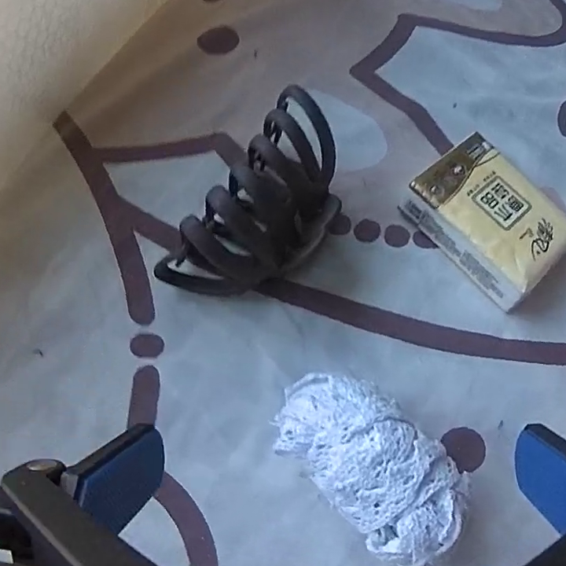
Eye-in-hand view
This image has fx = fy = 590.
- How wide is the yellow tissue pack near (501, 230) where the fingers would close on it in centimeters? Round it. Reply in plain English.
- 7 centimetres or so.
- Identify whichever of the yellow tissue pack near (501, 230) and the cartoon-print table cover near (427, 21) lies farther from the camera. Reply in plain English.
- The cartoon-print table cover lies farther out.
